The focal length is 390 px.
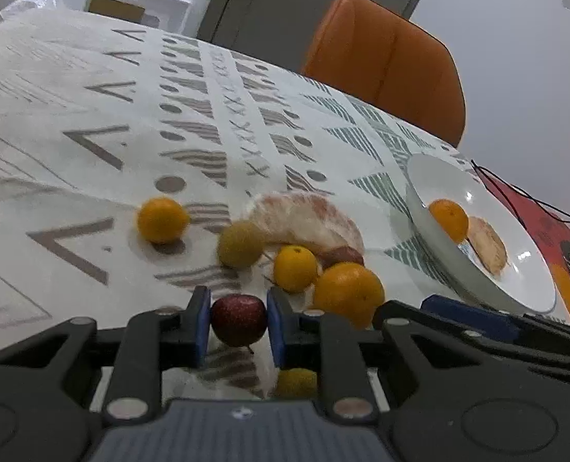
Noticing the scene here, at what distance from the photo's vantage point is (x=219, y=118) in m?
0.31

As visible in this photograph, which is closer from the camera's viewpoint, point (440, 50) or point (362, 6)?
point (362, 6)

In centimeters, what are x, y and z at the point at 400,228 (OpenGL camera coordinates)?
(9.8, 0.1, -31.8)

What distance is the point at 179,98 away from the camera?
1.026 feet

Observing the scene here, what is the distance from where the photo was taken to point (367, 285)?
196 mm

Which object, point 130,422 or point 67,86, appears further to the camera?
point 67,86

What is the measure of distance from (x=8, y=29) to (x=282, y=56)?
1504mm

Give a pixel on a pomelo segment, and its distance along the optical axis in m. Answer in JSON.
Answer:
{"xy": [487, 245], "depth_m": 0.352}

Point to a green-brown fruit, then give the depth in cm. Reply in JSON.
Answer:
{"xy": [242, 243], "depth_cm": 19.9}

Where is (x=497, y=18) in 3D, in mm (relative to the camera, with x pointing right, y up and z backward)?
(806, 748, -1096)

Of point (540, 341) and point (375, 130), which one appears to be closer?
point (540, 341)

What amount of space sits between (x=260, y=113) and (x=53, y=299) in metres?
0.26

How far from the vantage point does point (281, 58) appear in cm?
164.0

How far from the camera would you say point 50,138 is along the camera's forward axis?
20.1cm

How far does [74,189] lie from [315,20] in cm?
165.8

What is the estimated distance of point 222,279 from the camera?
19.8 cm

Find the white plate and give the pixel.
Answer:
(499, 289)

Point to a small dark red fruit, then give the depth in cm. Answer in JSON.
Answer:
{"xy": [238, 320], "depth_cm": 12.9}

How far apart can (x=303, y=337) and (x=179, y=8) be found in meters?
1.66

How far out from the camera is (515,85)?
103.3 centimetres

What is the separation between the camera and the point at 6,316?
122 mm
